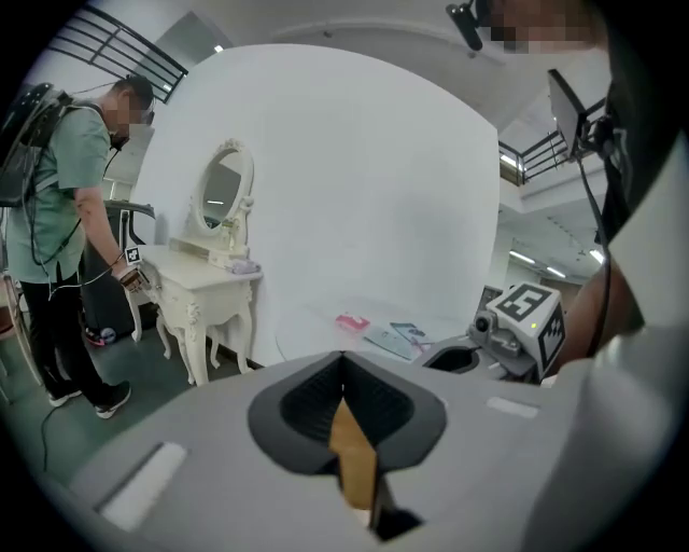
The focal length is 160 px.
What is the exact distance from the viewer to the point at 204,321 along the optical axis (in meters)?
0.564

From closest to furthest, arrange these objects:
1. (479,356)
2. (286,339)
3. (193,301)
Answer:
(479,356) → (286,339) → (193,301)

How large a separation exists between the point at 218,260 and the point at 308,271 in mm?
521

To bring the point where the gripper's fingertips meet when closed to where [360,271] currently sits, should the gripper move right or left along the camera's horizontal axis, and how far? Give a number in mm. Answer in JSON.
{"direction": "right", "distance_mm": 74}

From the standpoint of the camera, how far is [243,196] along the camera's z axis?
0.831 m

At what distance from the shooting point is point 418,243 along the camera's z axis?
30.54 inches

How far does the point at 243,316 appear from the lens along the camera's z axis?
0.838 metres

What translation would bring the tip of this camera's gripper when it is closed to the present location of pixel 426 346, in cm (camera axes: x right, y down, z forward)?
(25.1, 17.1, 34.4)

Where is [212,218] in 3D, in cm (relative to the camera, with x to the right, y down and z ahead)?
(-99.6, -43.0, 99.6)

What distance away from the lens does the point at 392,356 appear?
385mm

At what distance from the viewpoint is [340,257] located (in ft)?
2.761

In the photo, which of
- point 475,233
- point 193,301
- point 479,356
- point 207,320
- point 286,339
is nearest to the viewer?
point 479,356

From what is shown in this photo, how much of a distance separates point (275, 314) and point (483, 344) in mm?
1001

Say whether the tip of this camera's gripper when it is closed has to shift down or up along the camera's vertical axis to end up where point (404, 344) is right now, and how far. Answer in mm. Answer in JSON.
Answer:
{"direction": "down", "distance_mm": 154}

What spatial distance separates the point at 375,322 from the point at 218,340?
42.43 inches

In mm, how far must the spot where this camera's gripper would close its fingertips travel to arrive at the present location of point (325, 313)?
476

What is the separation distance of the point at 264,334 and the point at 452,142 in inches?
65.55

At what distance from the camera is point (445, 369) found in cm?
16.5

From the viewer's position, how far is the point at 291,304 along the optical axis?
0.913 m

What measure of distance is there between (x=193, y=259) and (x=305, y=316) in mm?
894

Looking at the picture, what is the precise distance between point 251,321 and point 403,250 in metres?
0.967

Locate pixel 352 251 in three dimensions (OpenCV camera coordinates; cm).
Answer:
(4.3, -12.1, 82.9)

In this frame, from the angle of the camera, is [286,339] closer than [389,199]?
Yes

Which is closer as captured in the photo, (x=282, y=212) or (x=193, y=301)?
(x=193, y=301)

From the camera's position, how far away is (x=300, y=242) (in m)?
0.866

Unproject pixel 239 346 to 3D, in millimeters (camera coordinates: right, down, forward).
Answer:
(-677, 464, 896)

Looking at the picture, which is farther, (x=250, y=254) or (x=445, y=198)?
(x=250, y=254)
